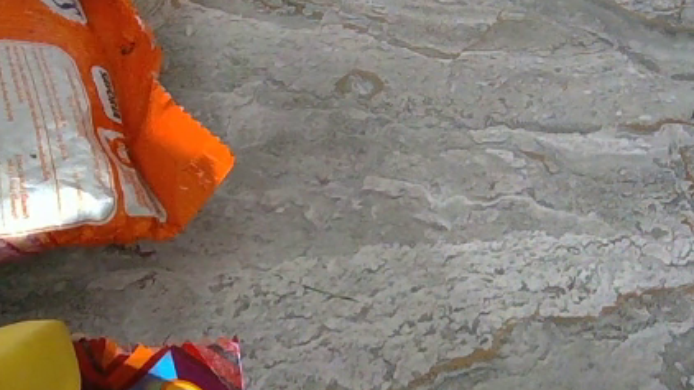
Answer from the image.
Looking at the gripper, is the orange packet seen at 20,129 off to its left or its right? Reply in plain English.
Relative to my fingers, the orange packet seen at 20,129 is on my left.
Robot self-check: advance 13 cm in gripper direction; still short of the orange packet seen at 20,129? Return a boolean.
False
